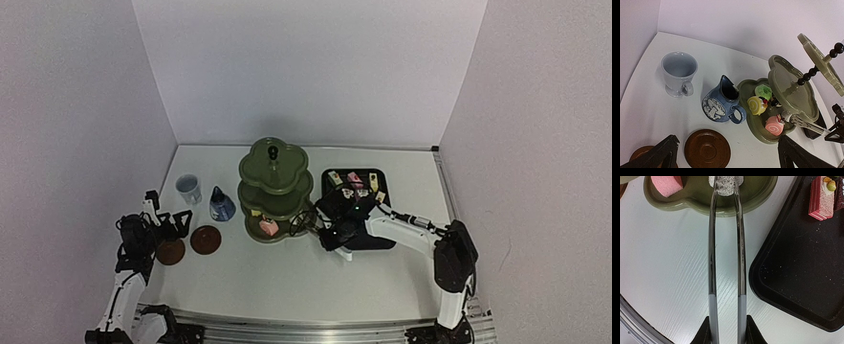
**How far in front of the tool tip does the grey speckled cake at [725, 183] sit along the approach axis, ignoring sideways offset?**
10 cm

**how much to move the arm left or right and up or down so it lines up with the grey speckled cake at [725, 183]**
left: 0 cm, up: 12 cm

